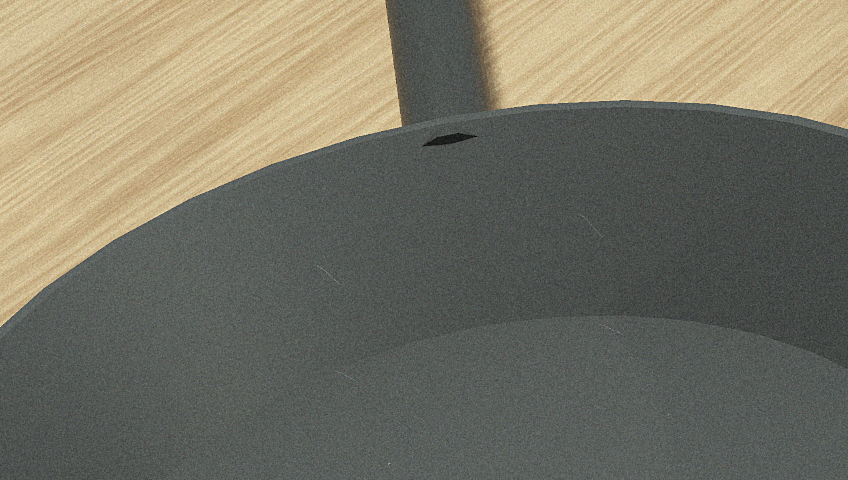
Relative to the camera, point (374,470) sits at a depth of 53.2 cm.
Out of point (811,113) and point (300,451), closest to the camera is point (300,451).
Looking through the camera, point (207,358) is about 55.4 cm away.
From the lens, point (165,348) is about 55.0 cm away.
The z-distance from the camera to point (329,406) is 55.4 cm.
Seen from the camera, point (794,395) lies at a depth of 52.9 cm.
